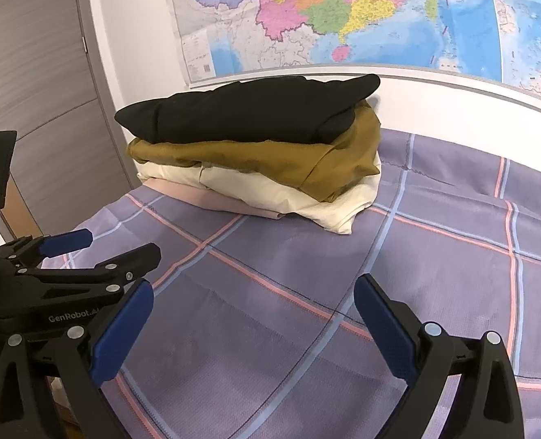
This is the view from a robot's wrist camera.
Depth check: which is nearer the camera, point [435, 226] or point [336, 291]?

point [336, 291]

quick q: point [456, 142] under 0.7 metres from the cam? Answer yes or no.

yes

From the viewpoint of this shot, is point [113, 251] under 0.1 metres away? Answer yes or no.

no

